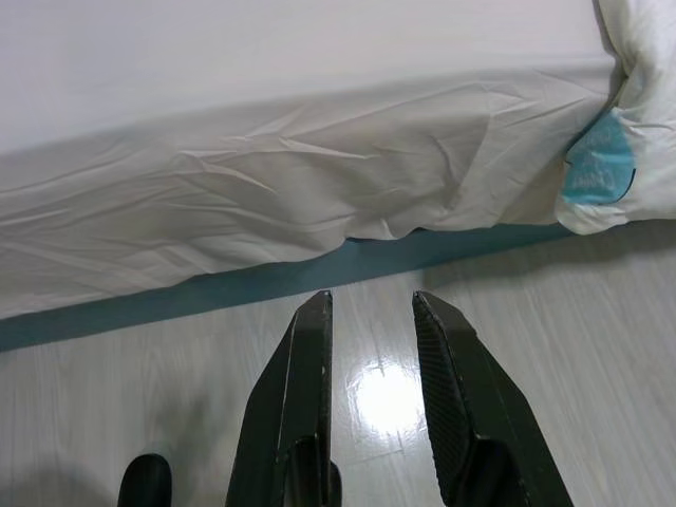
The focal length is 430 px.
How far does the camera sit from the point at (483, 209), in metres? 0.502 metres
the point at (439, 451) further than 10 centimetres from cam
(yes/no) no
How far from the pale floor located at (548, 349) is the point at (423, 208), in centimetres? 41.9 centimetres
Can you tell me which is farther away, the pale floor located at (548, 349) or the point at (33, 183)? the pale floor located at (548, 349)
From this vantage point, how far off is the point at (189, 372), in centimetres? 67.4 centimetres
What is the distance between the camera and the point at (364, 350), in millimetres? 703 millimetres
